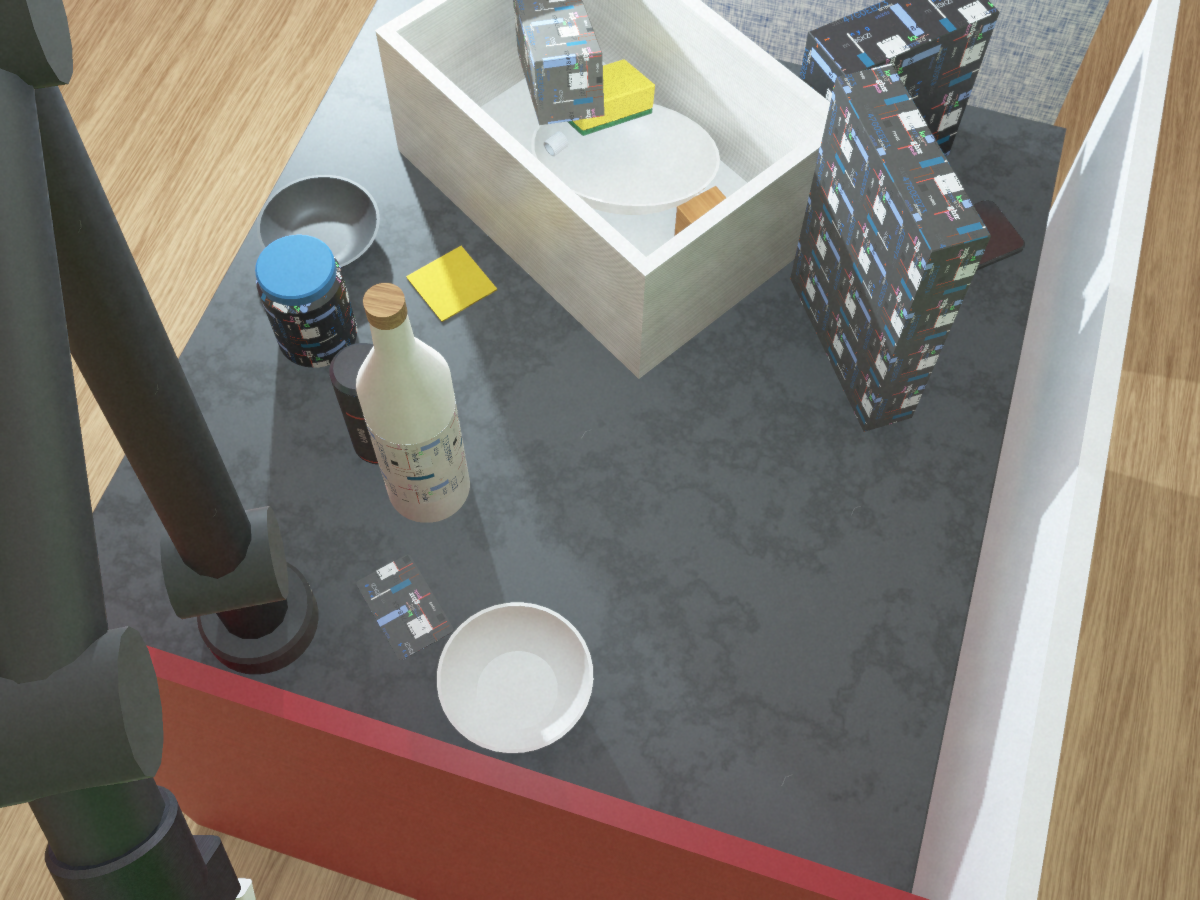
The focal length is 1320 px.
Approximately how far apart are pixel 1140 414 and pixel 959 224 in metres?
1.15

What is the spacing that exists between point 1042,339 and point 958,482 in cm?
22.5

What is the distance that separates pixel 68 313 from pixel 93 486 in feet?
4.18

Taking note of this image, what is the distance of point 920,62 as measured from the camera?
123.7cm

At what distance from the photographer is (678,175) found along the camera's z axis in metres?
1.37

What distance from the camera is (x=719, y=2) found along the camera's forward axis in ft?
5.37

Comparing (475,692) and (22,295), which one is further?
(475,692)

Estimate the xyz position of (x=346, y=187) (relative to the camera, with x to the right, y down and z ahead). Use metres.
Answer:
(-0.260, -0.269, 1.358)

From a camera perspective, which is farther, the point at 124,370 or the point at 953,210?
the point at 953,210

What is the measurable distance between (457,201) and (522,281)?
0.383 feet

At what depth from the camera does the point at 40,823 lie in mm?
653

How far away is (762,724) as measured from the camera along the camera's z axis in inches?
44.09

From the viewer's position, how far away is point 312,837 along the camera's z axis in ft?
4.89

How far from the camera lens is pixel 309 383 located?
1.27 m

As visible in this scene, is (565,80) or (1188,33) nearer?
(565,80)

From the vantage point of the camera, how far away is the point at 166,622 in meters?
1.16

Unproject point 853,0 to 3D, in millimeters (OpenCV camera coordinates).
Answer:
(301, -533, 1570)
